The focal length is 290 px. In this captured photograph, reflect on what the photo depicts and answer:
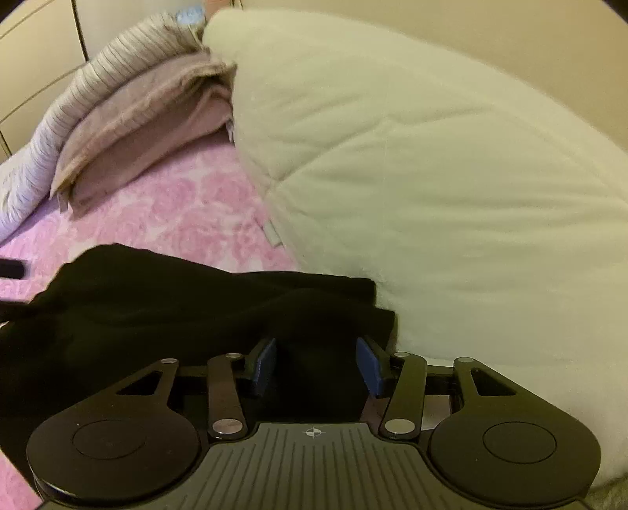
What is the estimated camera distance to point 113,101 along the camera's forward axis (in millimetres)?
399

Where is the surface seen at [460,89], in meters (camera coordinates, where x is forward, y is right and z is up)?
(0.156, 0.099, 0.129)

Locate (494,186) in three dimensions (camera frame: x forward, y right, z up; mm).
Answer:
(137, 98, 49)

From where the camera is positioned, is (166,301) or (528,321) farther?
(166,301)

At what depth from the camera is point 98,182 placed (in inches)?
18.64

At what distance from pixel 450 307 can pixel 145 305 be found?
0.646 ft

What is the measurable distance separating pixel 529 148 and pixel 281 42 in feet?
1.212

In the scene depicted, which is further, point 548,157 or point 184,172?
point 184,172

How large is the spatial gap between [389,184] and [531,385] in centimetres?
15.4

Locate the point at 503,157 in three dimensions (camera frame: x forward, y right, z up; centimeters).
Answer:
(13.4, 10.6, 6.7)

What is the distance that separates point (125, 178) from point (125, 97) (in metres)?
0.176

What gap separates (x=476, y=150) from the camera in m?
0.145

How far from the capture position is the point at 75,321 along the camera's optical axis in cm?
16.3

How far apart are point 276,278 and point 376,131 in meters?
0.129

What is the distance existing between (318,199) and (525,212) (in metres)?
0.174

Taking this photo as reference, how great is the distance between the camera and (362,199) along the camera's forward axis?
8.22 inches

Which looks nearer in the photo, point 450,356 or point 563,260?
point 563,260

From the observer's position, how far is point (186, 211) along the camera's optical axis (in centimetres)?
44.4

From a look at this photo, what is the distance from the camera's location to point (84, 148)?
1.322 ft

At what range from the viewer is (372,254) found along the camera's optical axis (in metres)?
0.204

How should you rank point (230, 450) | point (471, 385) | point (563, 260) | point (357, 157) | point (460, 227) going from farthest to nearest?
point (357, 157), point (460, 227), point (563, 260), point (471, 385), point (230, 450)

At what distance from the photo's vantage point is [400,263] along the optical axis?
0.184 m

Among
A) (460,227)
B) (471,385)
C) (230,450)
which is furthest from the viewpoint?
(460,227)
